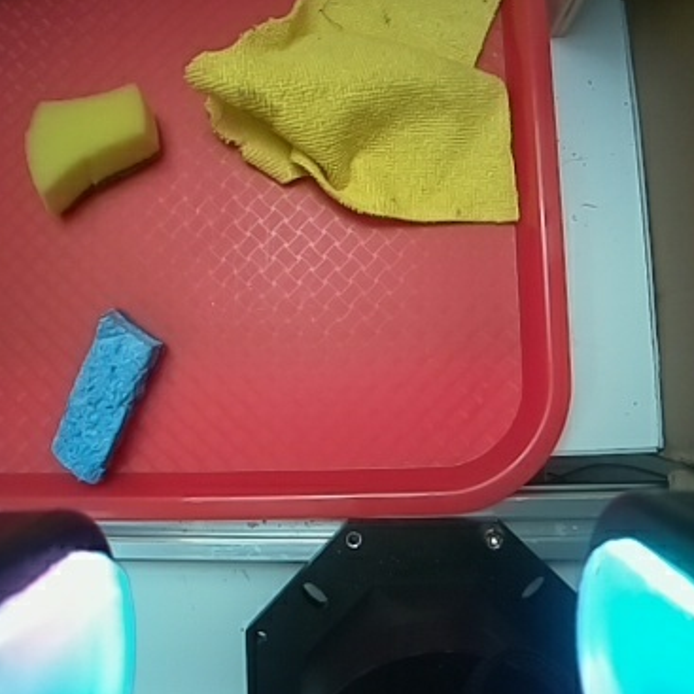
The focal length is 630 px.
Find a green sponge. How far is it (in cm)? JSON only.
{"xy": [91, 144], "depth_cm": 26.7}
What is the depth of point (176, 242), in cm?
29.1
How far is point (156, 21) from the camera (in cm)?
30.0
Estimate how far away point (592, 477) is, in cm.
28.0
